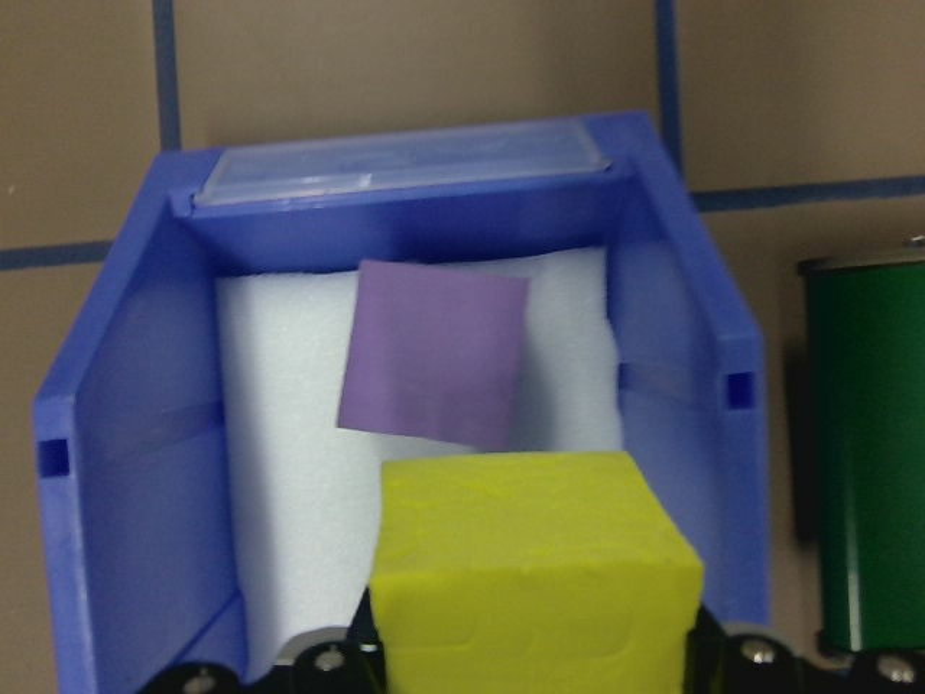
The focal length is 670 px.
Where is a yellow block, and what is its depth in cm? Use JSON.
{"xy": [535, 571], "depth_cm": 11.6}
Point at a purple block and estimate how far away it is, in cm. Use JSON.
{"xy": [438, 331], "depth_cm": 22.9}
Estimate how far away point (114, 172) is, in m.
0.319
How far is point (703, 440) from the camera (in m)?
0.201
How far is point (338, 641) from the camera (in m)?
0.114
